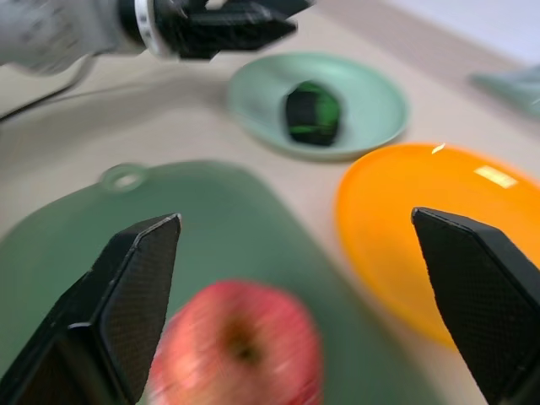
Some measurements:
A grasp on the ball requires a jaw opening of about 2.1 inches.
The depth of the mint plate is 15.4 inches.
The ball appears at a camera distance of 12.4 inches.
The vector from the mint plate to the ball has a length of 4.6 inches.
